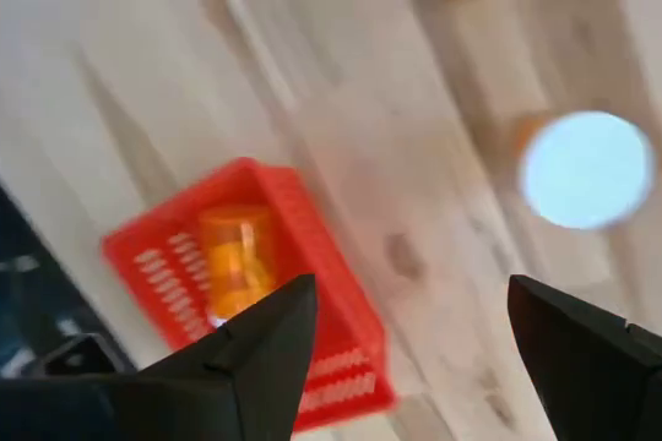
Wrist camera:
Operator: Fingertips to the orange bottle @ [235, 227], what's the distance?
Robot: 5.5 inches
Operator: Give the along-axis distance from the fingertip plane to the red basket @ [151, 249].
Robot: 4.6 inches
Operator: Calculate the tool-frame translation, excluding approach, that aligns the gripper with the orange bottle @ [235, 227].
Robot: Left: 3.5 inches; down: 0.9 inches
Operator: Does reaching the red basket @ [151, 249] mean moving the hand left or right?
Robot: Left
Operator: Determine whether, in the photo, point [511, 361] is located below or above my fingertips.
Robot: Below
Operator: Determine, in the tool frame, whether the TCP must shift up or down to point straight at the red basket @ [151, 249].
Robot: Down
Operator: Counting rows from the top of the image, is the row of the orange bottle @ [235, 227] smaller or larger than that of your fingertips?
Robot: Smaller
